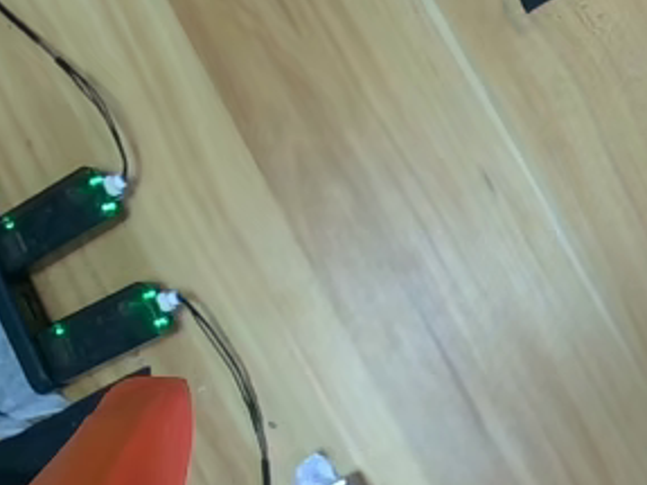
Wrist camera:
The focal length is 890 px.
depth of pixel 436,37
Answer in inches.

13.6 inches

What is the depth value of pixel 539,32, in inches?

13.1 inches

Need depth of pixel 95,204 from the camera. Answer in inches.

14.5 inches

